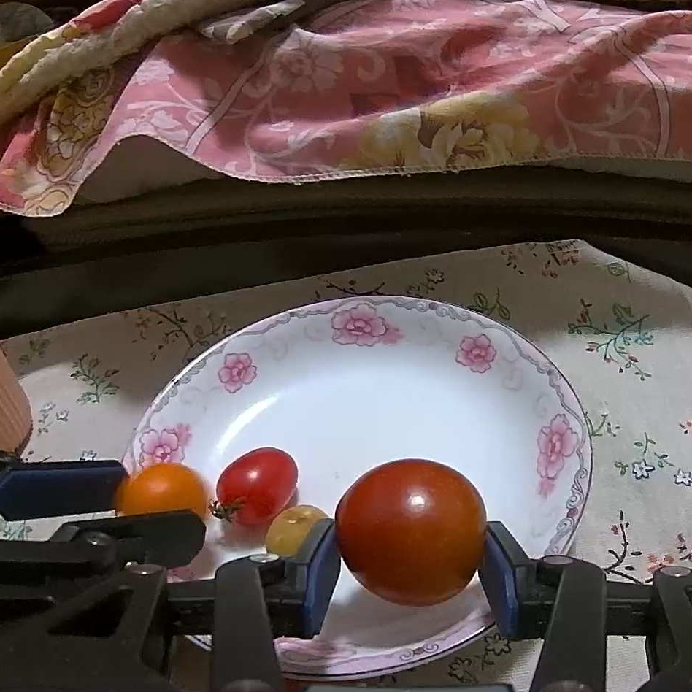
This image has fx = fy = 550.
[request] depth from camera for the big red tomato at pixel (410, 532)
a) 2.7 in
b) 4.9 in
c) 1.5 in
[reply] b
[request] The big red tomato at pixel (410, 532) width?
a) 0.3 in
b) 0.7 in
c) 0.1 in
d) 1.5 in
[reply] d
